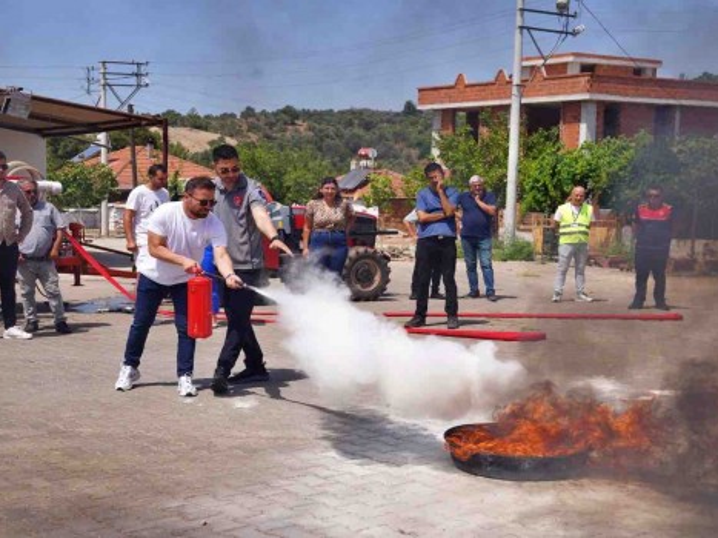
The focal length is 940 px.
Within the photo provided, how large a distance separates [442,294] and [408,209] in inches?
1086

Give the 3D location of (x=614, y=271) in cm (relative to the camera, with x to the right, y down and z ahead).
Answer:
(533, 5, 1978)

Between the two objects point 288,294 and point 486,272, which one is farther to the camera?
point 486,272

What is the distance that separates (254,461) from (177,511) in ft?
3.15

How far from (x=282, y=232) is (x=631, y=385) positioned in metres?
7.06

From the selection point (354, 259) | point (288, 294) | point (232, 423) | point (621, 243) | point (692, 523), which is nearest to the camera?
point (692, 523)

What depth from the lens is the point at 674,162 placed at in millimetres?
10193

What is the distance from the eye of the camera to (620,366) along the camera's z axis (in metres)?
9.07

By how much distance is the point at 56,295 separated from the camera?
10747mm

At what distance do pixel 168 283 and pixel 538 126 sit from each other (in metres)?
33.5

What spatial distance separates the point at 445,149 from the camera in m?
36.9

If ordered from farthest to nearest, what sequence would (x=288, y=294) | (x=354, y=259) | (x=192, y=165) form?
(x=192, y=165) → (x=354, y=259) → (x=288, y=294)

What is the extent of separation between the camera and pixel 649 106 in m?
8.33

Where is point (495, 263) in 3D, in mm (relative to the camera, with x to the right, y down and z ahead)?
(3447, -136, 23776)

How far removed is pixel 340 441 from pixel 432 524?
1.65 meters

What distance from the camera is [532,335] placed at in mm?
10418

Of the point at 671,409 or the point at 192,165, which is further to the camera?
the point at 192,165

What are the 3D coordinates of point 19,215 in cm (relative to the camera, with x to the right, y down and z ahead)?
(-377, -59, 1026)

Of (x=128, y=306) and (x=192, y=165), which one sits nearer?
(x=128, y=306)

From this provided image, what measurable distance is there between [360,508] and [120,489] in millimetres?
1358

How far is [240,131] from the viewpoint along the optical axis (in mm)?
65477

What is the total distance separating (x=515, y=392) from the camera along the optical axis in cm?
709

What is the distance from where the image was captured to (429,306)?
45.1ft
